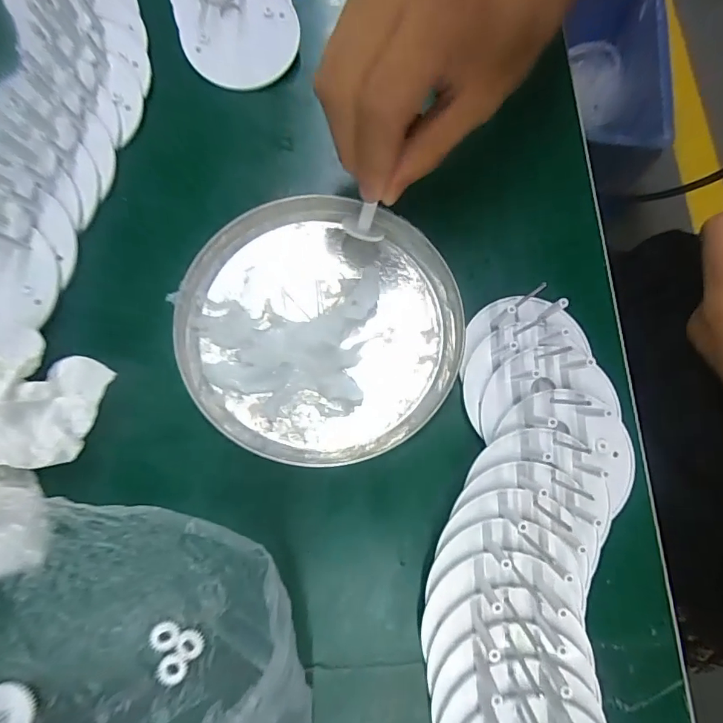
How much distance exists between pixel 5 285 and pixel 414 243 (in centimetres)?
18.5

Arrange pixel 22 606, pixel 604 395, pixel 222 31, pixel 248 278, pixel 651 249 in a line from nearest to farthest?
pixel 22 606
pixel 604 395
pixel 248 278
pixel 222 31
pixel 651 249

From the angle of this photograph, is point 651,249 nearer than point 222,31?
No

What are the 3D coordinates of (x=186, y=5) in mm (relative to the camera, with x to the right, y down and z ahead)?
(-94, -192, 264)

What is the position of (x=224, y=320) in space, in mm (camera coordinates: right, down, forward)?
(-63, -19, 223)

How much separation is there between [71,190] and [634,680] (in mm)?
326

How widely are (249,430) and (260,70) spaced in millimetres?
196

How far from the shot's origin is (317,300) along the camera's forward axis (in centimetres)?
23.0

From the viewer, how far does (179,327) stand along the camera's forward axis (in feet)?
0.692

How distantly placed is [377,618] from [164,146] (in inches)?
9.77

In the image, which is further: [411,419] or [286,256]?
[286,256]

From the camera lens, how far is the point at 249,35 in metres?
0.263

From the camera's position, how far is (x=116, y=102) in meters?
0.246

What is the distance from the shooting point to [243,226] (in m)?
0.232

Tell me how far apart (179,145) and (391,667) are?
0.871 feet

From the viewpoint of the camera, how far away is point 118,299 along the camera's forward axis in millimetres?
222

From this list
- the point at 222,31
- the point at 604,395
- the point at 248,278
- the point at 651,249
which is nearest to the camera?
the point at 604,395

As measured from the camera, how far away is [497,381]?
8.28 inches

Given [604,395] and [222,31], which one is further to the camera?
[222,31]

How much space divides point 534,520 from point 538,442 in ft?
0.105

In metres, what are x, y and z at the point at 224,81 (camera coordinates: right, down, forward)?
(-0.073, -0.150, 0.261)

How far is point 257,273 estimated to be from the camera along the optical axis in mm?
233

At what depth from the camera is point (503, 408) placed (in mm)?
208
